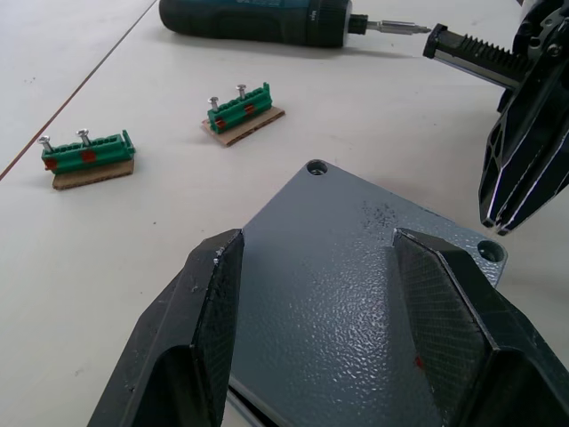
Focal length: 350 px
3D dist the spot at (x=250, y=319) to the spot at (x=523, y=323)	2.3 inches.
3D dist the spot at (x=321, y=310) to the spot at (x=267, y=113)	7.1 inches.
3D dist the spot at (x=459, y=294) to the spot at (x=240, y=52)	11.6 inches.
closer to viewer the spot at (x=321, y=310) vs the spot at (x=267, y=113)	The spot at (x=321, y=310).
